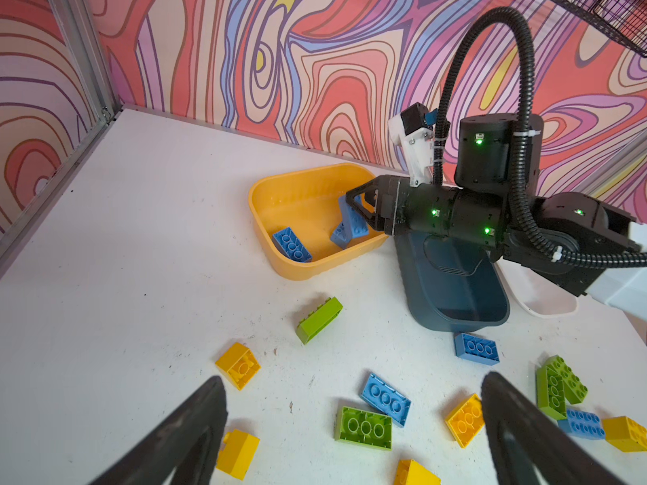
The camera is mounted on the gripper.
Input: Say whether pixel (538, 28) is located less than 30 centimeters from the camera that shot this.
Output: no
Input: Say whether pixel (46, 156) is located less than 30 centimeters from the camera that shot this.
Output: no
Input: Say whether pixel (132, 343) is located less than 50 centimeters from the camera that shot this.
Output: yes
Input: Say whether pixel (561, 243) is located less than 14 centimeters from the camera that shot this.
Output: no
